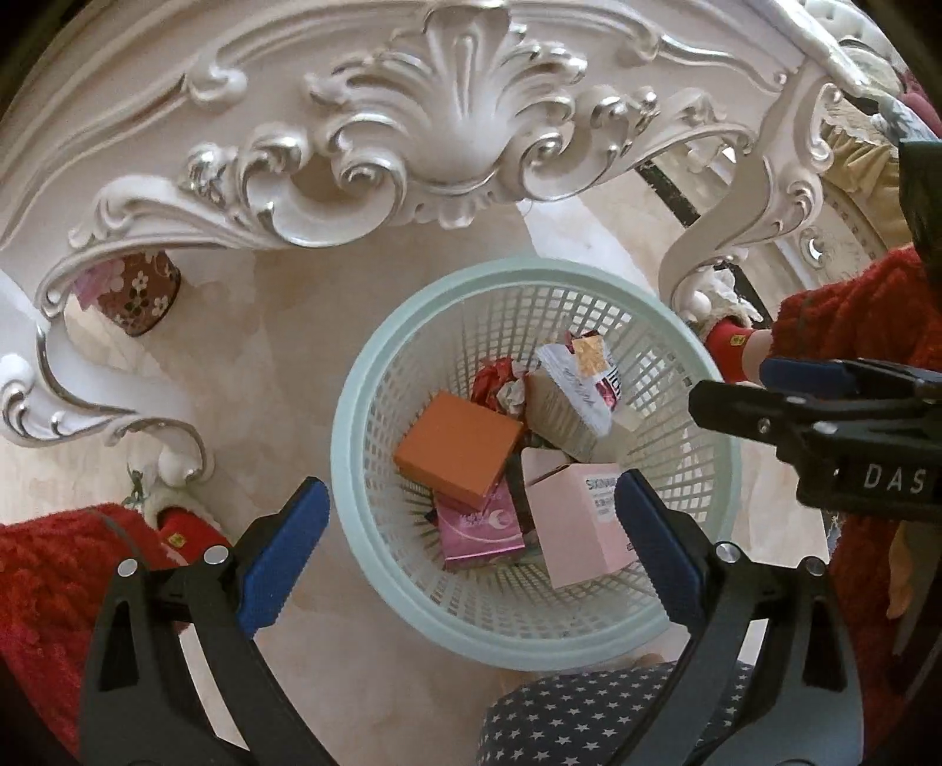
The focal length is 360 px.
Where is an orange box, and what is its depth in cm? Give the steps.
Location: (456, 451)
Opposite edges: (413, 426), (503, 468)
Apparent size = sqrt((503 - 413)^2 + (468 - 426)^2) = 99 px
Real size ≈ 7.2 cm
Depth = focal length * real size / apparent size = 360 * 7.2 / 99 = 26.2 cm
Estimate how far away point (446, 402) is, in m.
0.276
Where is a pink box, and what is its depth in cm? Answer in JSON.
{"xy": [476, 538], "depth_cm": 23.0}
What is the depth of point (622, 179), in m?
0.664
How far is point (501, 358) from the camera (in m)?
0.305
